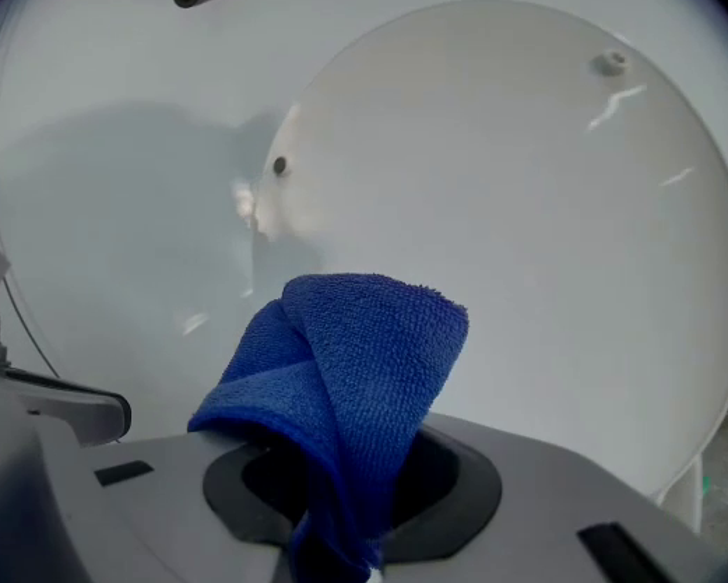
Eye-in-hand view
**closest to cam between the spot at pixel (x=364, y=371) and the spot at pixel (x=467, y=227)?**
the spot at pixel (x=364, y=371)

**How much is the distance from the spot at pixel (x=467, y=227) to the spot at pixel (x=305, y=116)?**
48.6 centimetres

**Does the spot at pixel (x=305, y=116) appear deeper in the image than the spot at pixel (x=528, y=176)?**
yes

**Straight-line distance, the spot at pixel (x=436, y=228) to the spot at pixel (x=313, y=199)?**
31.8 centimetres

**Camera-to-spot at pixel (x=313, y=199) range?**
52.1 centimetres

